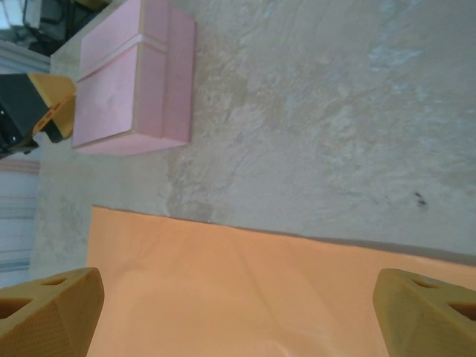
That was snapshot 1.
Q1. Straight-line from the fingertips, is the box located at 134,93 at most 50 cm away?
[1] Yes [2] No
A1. [1]

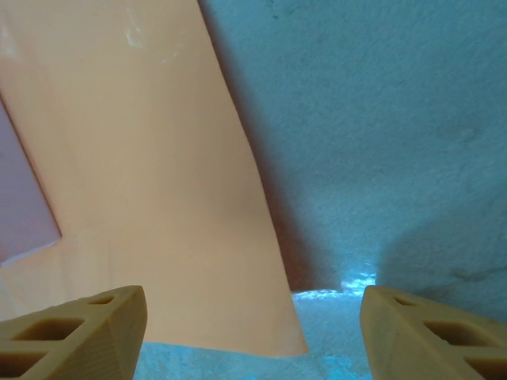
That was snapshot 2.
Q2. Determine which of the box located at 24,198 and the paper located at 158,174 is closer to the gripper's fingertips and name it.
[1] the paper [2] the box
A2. [1]

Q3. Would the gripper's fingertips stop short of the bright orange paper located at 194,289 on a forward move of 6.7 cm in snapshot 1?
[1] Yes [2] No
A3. [1]

